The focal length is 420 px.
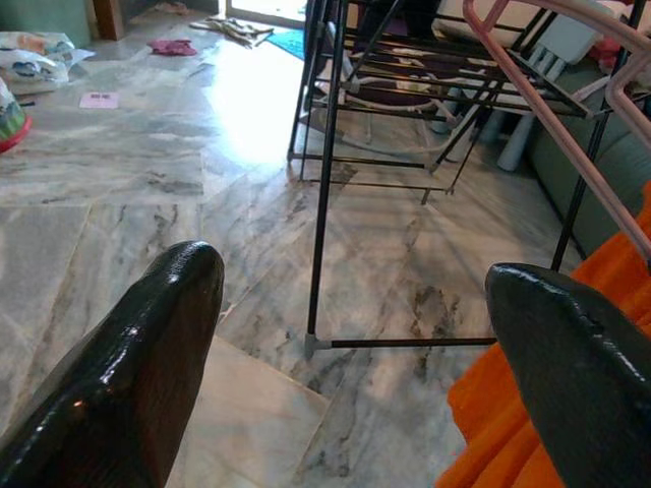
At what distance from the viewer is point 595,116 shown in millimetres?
866

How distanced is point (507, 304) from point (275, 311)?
93.4cm

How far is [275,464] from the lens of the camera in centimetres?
75.4

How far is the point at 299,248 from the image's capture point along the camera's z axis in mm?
1177

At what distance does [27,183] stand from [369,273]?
1013 millimetres

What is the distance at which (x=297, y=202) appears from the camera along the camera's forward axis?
1.331 metres

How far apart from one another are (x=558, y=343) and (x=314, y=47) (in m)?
1.092

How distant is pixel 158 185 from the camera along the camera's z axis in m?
1.274

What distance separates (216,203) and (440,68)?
73.4cm

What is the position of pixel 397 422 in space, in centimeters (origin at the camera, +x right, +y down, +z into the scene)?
(14.3, 37.1, 85.3)

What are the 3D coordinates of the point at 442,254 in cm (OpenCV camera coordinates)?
(35.5, 3.5, 127.9)

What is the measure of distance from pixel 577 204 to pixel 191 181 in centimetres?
107.8

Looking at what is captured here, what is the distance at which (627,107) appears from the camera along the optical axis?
0.268 metres

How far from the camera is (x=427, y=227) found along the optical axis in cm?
136.5

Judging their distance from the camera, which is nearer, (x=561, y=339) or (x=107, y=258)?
(x=561, y=339)

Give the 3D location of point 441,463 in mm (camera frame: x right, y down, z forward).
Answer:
(224, 433, 810)

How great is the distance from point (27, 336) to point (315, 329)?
1.988 ft

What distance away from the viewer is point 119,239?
1.085 m

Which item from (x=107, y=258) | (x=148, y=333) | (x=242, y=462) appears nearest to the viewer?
(x=148, y=333)

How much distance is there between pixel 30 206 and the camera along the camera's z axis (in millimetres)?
1118

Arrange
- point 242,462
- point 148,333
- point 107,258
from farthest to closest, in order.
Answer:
point 107,258, point 242,462, point 148,333

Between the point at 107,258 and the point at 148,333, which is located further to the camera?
the point at 107,258
